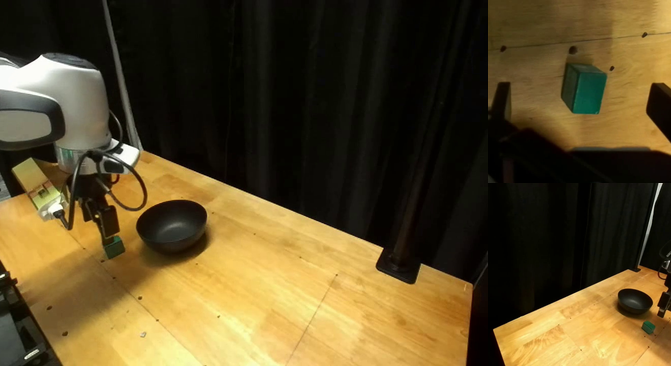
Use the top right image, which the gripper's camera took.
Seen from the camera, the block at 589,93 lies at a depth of 24 centimetres.
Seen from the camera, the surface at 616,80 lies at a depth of 28 centimetres.
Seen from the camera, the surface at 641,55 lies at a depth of 28 centimetres.
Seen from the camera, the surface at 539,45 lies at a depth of 24 centimetres.
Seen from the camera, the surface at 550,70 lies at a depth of 25 centimetres.
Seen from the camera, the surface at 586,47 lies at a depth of 26 centimetres.
